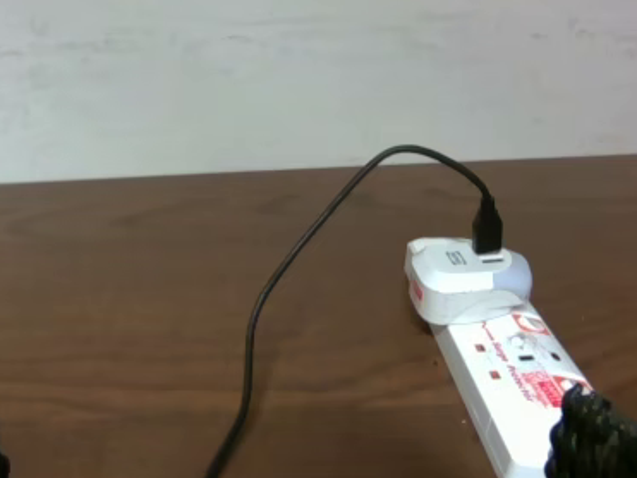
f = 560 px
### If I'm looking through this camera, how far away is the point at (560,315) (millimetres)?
approx. 392 millimeters

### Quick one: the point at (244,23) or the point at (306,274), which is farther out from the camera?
the point at (244,23)

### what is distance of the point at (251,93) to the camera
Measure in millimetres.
approx. 572 millimeters

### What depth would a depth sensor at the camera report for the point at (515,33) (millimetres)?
approx. 575 millimeters

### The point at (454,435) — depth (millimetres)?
approx. 301 millimeters

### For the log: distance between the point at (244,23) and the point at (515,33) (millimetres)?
approx. 268 millimeters

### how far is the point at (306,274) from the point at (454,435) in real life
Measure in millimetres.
approx. 177 millimeters

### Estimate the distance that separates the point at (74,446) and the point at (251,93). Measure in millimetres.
approx. 392 millimeters

